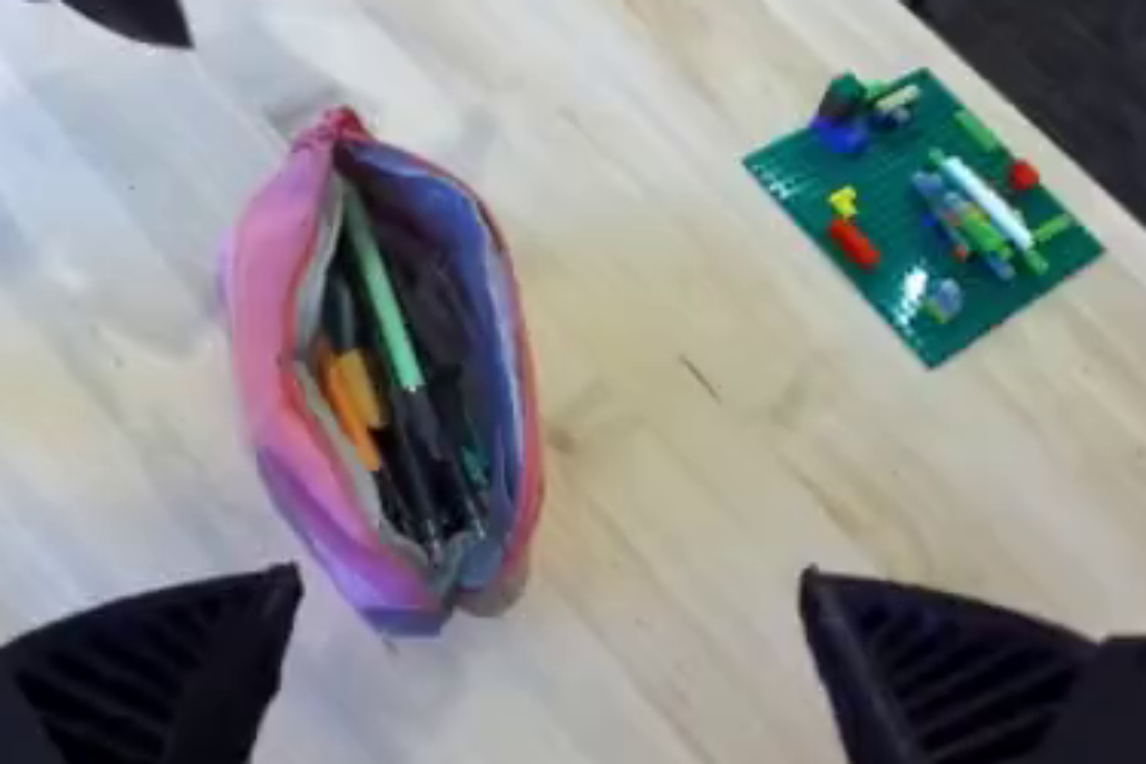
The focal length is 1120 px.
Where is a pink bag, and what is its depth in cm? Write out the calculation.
Location: (407, 582)
Opposite edges: (331, 110), (435, 631)
Apparent size = √((435 - 331)² + (631 - 110)²) = 531 px
Actual size ≈ 22.7 cm
Distance from the camera = focal length · actual size / apparent size = 1120 · 22.7 / 531 = 47.9 cm
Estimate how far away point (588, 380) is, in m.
0.554
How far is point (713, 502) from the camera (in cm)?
53.9
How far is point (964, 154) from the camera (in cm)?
66.7
